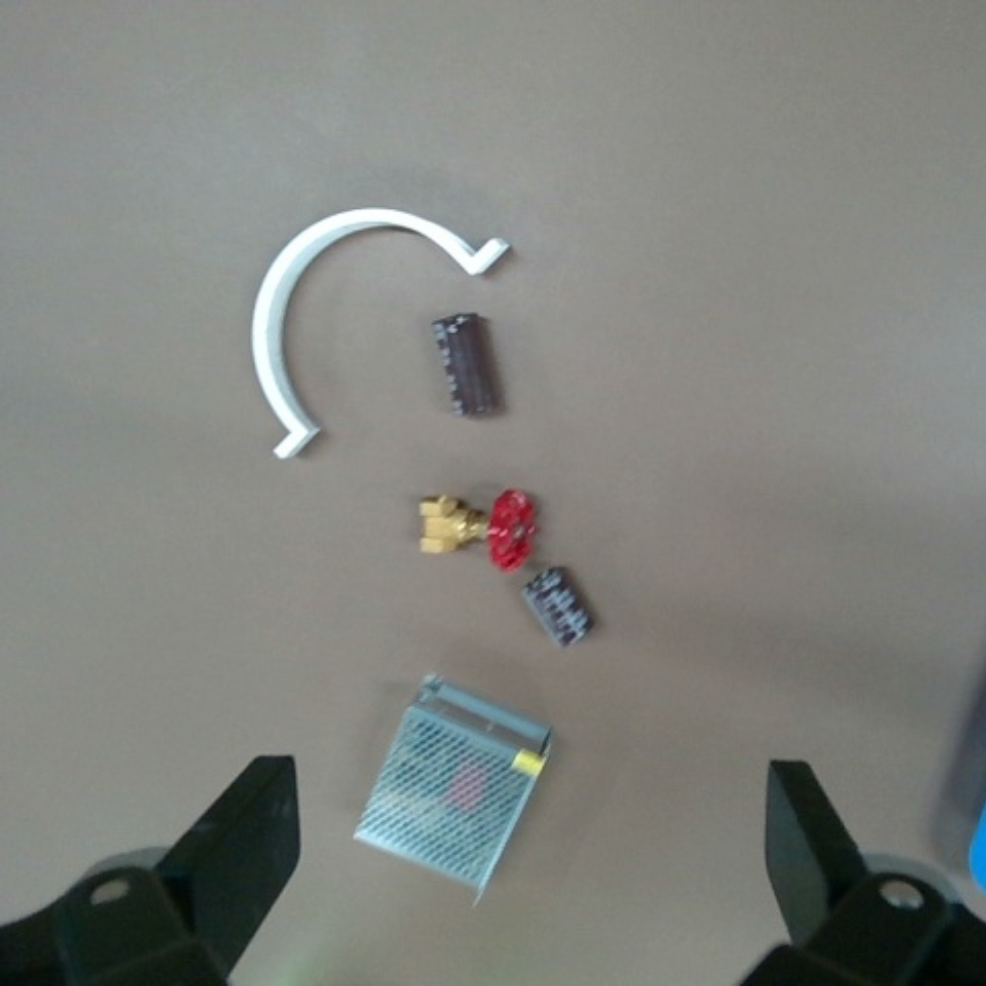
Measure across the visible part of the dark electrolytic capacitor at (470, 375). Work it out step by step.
True size ≈ 6.4 cm
Endpoints: (456, 314), (480, 414)
Apparent size = √((480 - 456)² + (414 - 314)²) = 103 px
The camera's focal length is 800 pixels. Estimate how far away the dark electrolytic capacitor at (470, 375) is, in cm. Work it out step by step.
Distance = focal length · true size / apparent size = 800 · 6.4 / 103 = 49.7 cm
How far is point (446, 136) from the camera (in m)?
0.496
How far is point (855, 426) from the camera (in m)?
0.515
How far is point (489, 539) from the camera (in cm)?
49.9
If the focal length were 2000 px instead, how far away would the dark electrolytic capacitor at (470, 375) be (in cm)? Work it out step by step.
Distance = focal length · true size / apparent size = 2000 · 6.4 / 103 = 124.3 cm
